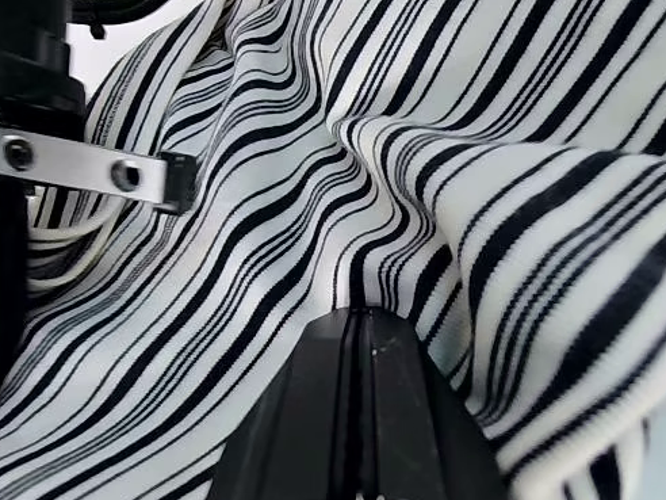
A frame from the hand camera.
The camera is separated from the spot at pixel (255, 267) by 4 in.
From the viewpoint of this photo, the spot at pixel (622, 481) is 2 in away.
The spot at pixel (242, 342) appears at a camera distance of 4 in.
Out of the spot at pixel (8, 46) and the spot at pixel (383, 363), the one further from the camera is the spot at pixel (8, 46).
